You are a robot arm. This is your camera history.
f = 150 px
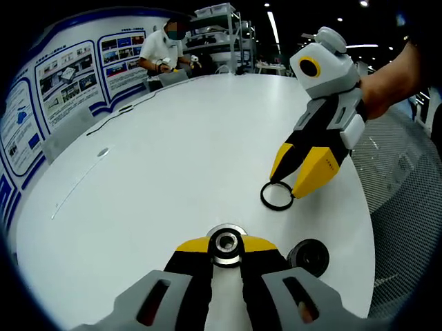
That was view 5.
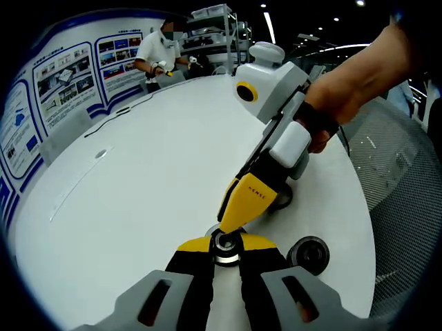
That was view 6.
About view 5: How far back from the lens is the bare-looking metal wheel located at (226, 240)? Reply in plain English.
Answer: Maybe 12.4 cm.
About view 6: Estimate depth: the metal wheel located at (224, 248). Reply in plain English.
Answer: Roughly 11.4 cm.
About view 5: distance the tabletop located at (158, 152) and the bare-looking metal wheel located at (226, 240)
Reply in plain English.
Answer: Somewhere around 22.6 cm.
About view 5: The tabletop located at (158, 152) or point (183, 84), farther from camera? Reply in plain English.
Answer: Looks like point (183, 84).
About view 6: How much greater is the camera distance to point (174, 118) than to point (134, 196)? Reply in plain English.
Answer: Point (174, 118) is farther by 22.1 cm.
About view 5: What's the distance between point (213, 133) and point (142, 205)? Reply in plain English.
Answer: I'd say 20.5 cm.
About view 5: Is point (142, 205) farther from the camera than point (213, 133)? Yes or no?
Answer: no
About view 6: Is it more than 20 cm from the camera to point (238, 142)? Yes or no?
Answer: yes
